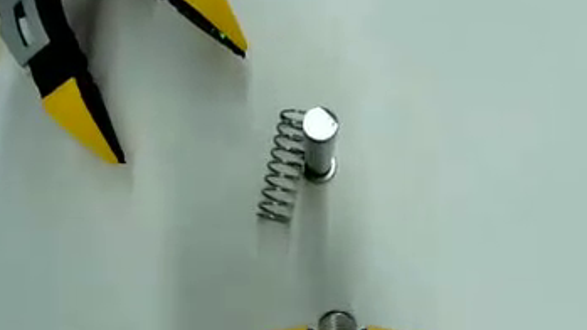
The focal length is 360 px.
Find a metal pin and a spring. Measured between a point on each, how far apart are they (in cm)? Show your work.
Metal pin: pixel (318, 123), depth ≈ 11.2 cm
Spring: pixel (288, 150), depth ≈ 16.6 cm
Offset in the image plane ≈ 1.9 cm
Depth offset = 16.6 - 11.2 = 5.4 cm
Straight-line distance = √(offset in the image plane² + depth offset²) = √(1.9² + 5.4²) = 5.7 cm
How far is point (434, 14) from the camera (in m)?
0.195
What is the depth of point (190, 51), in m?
0.178
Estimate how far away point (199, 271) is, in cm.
15.0
